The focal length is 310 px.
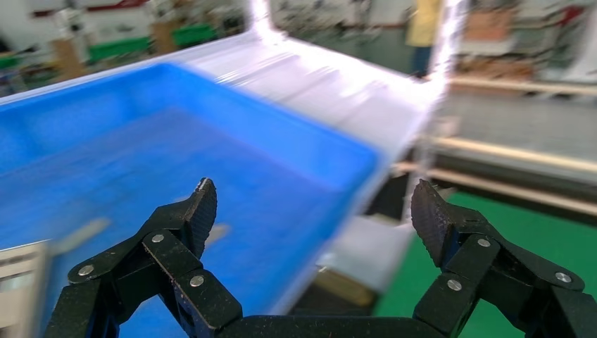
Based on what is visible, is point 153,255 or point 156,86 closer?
point 153,255

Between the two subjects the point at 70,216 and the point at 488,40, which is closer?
the point at 70,216

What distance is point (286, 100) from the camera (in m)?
0.572

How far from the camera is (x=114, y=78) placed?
39.6cm

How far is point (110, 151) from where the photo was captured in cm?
38.8

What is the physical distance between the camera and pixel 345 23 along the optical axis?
4361 mm

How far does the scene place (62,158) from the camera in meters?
0.372

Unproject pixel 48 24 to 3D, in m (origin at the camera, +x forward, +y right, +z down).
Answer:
(2.973, -2.450, -1.454)

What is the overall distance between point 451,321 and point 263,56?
29.17 inches

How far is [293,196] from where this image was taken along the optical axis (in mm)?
347

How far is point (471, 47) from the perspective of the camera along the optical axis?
3425mm

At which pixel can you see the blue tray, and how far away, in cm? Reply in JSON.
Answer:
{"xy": [141, 141], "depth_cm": 40.7}

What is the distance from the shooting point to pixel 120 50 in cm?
300.7

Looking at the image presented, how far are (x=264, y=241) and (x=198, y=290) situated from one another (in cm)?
21.5

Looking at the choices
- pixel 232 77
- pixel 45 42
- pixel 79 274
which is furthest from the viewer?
pixel 45 42

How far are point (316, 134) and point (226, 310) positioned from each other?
11.28 inches

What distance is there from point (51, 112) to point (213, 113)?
188 mm

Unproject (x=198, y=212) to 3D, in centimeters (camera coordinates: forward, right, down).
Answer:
(12.8, -4.2, 1.7)
